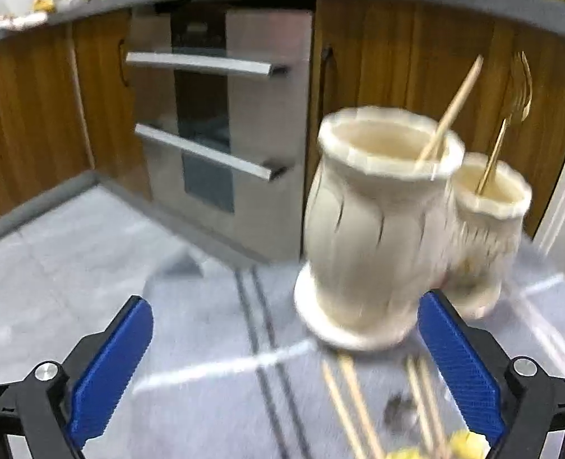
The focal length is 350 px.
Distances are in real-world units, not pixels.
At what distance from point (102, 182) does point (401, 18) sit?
4.450 feet

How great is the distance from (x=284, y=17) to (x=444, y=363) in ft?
1.957

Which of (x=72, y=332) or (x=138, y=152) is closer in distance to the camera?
(x=72, y=332)

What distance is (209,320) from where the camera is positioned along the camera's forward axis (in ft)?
0.875

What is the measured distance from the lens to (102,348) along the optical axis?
0.081 metres

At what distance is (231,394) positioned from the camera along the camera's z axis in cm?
21.6

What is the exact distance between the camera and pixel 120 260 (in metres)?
1.041

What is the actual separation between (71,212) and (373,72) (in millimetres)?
1280

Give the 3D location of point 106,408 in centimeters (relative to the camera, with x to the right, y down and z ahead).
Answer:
(-4.7, 4.9, 7.4)

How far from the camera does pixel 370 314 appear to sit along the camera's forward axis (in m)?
0.217

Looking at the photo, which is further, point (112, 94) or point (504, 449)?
point (112, 94)

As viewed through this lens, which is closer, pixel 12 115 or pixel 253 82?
pixel 253 82

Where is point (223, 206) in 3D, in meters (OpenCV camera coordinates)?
(-0.154, -0.060, 0.897)

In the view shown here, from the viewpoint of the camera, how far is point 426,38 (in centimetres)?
41.1

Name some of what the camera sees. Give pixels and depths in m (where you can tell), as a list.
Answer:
- steel oven (225,123): 0.737 m
- cream ceramic double holder (376,236): 0.175 m
- gold fork (513,106)
- single wooden chopstick (452,110): 0.182 m

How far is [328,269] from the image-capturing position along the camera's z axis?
204mm

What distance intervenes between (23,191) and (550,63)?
160.5 cm

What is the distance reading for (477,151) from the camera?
452 millimetres
